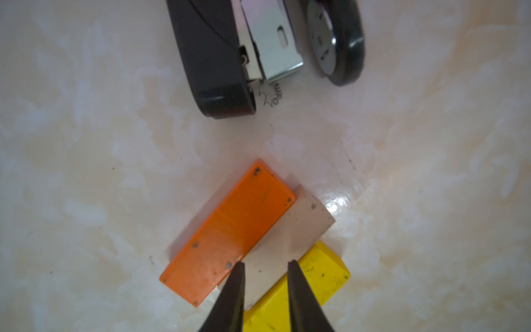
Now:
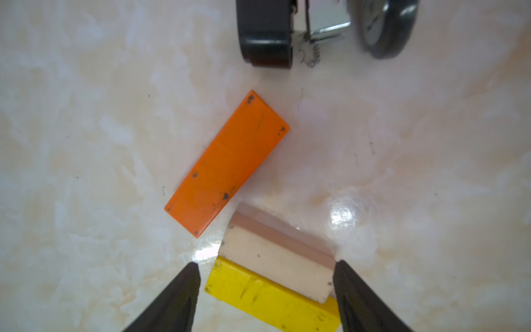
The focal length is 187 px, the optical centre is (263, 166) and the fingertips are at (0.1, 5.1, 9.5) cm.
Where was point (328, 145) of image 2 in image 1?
[310, 173]
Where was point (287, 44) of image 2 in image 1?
[246, 94]
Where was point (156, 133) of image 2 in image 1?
[130, 205]
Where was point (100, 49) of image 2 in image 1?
[47, 133]
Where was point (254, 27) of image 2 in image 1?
[208, 86]
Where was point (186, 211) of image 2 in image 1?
[185, 282]
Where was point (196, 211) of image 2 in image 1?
[198, 281]
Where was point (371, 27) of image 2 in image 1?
[324, 57]
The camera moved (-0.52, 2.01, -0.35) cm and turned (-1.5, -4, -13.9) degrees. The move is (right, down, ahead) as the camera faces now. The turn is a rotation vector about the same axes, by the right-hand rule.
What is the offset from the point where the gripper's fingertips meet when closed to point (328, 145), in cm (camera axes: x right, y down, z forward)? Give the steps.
In image 1: (310, 173)
Lens distortion: small
With the camera's turn undone = (310, 173) rotated by (1.5, 4, 13.9) degrees = (321, 181)
Parallax in y = 181 − 145 = 36 px
Pixels from centre = 181 − 166 = 15 px
Depth = (focal length × move down − pixels from centre × move ahead) / parallax = (187 × 2.01 − 15 × (-0.35)) / 36 = (375.87 − (-5.25)) / 36 = 381.12 / 36 = 10.6 cm
Right of the camera = (x − centre x) × depth / focal length = (328 − 263) × 10.6 / 187 = 3.7 cm
Down from the camera = (y − centre y) × depth / focal length = (145 − 166) × 10.6 / 187 = -1.2 cm
Offset = (right, down, depth) − fingertips = (3.7, -1.2, 10.6) − (0.1, 5.1, 9.5) = (3.6, -6.3, 1.1) cm
Between the fingers? no
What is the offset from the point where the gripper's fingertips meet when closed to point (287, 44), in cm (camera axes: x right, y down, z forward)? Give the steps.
In image 1: (246, 94)
Lens distortion: small
With the camera's turn undone = (246, 94) rotated by (1.5, 4, 13.9) degrees = (277, 88)
Parallax in y = 88 − 44 = 44 px
Pixels from centre = 88 − 166 = -78 px
Depth = (focal length × move down − pixels from centre × move ahead) / parallax = (187 × 2.01 − (-78) × (-0.35)) / 44 = (375.87 − 27.3) / 44 = 348.57 / 44 = 7.9 cm
Right of the camera ≈ 1.0 cm
Down from the camera ≈ -4.8 cm
Offset = (right, down, depth) − fingertips = (1.0, -4.8, 7.9) − (0.1, 5.1, 9.5) = (0.9, -9.9, -1.6) cm
Between the fingers? no
